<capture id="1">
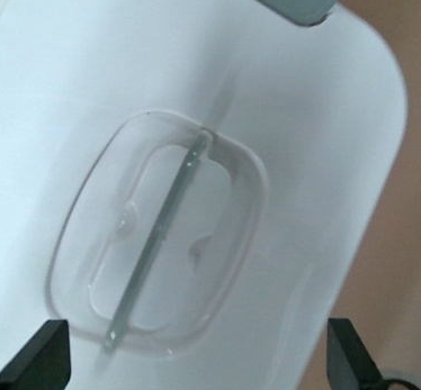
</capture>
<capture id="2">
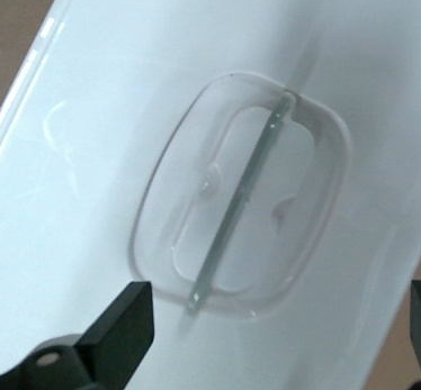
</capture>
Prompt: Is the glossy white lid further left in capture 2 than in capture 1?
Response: No.

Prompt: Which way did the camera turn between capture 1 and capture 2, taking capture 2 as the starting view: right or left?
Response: Right.

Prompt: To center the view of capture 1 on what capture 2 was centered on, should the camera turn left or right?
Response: Left.

